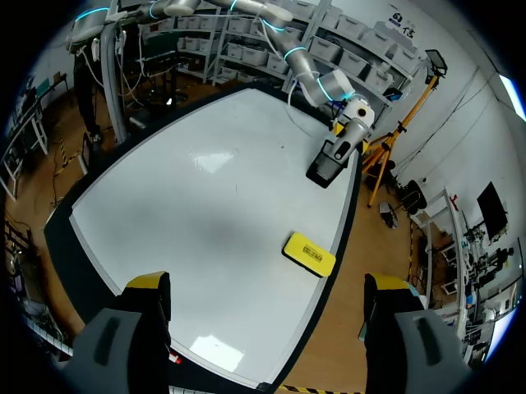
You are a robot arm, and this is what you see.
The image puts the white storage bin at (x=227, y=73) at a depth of 1998 millimetres.
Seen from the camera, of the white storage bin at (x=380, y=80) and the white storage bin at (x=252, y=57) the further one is the white storage bin at (x=252, y=57).
